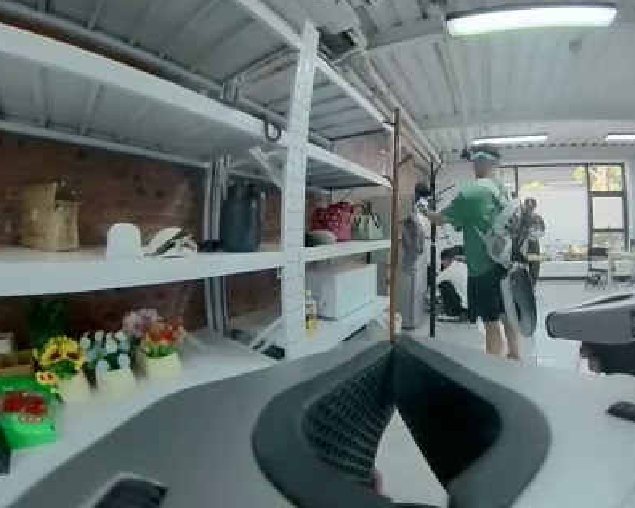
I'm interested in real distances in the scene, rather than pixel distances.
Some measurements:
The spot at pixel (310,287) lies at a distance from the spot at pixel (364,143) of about 1.90 m.
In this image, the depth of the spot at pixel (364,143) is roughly 2.52 m.
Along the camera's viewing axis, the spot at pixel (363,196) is 2.54 m out.
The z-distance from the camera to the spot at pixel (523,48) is 1.23 m.
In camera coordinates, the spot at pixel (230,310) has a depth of 1.44 m.
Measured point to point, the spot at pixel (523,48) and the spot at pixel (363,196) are 2.28 m apart.
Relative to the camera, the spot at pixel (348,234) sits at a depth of 1.40 m.
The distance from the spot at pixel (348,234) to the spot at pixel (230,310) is 0.81 m.
